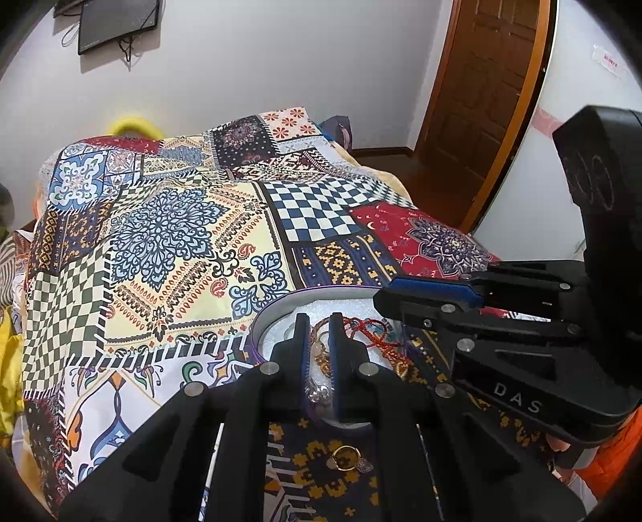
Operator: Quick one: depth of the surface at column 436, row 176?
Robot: Somewhere near 180.1 centimeters.
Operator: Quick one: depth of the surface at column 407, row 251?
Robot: Somewhere near 23.6 centimeters.
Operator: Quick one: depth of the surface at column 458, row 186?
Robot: Somewhere near 162.9 centimeters.
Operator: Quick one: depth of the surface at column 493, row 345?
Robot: Somewhere near 6.9 centimeters.
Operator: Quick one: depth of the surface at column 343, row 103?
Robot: Somewhere near 136.8 centimeters.
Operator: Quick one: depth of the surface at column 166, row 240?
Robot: Somewhere near 19.6 centimeters.
